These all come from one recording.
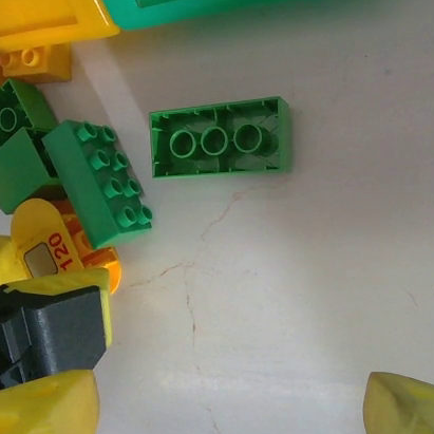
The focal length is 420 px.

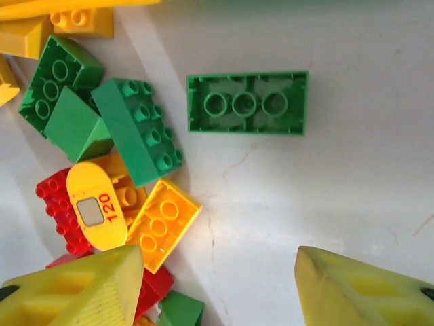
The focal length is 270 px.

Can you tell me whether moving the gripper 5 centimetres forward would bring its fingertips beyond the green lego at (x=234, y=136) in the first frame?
No
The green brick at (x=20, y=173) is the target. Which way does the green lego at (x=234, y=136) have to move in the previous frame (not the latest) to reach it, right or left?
Left
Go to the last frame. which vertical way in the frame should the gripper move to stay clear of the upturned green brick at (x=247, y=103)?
Down
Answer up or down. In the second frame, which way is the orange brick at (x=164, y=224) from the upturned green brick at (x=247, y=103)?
Down
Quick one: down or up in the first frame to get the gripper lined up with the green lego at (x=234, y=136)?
Up
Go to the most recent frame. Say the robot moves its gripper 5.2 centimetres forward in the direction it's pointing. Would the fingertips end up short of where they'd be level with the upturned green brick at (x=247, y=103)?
Yes
